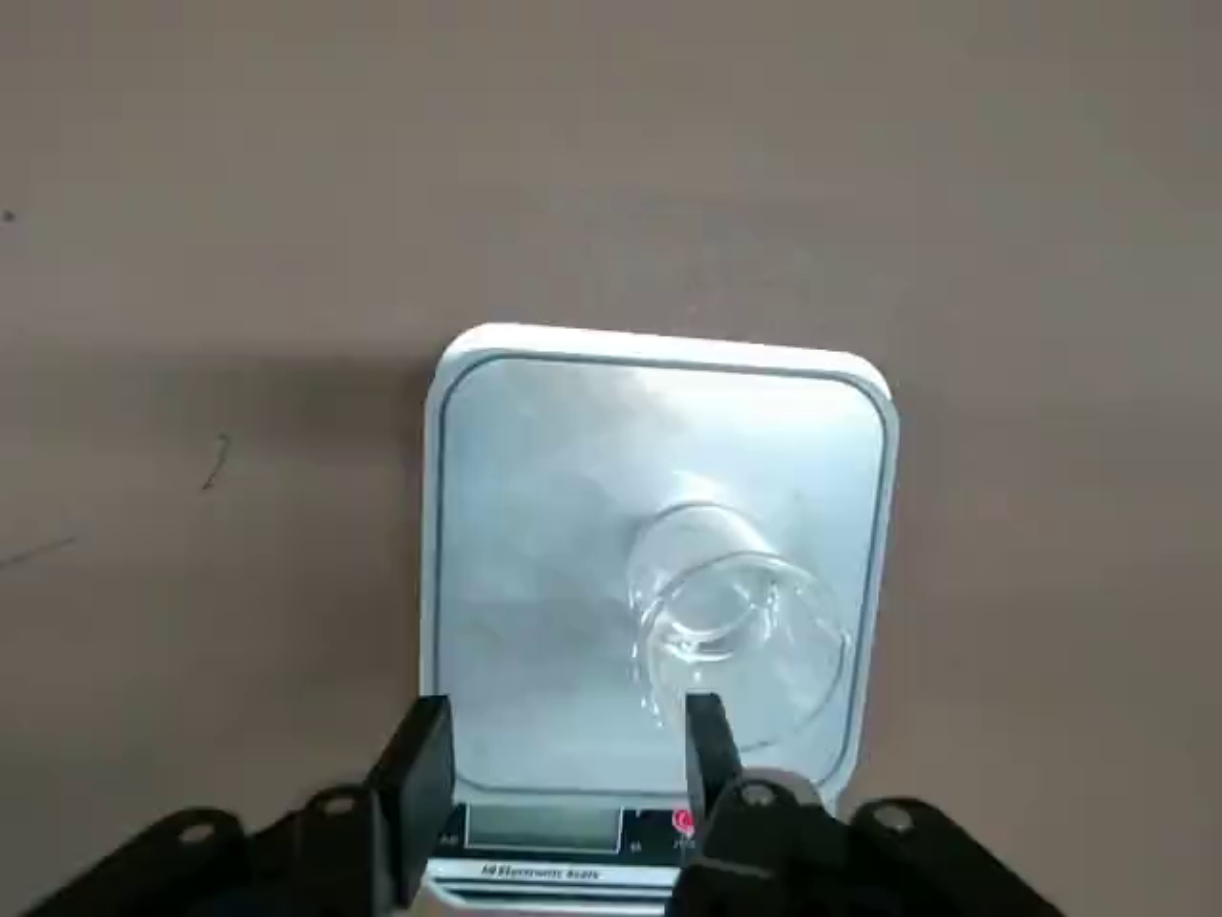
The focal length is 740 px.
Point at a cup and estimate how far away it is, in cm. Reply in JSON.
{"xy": [737, 619], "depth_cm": 23.8}
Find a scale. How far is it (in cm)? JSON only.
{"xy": [573, 440], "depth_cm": 22.3}
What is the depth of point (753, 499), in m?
0.231
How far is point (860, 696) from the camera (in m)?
0.243
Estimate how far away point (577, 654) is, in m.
0.236
